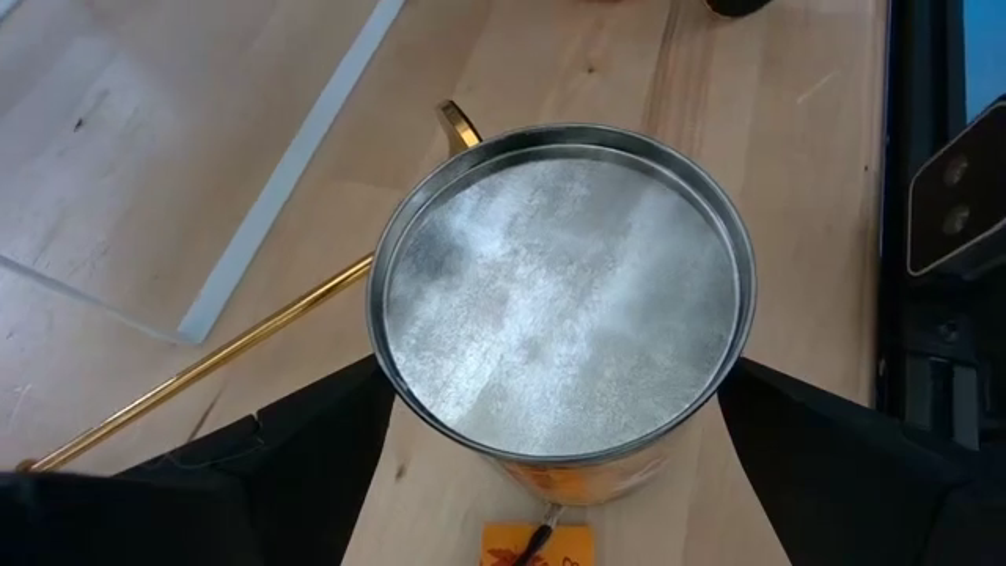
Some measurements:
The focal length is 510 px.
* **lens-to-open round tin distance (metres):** 0.10
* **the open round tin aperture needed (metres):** 0.07
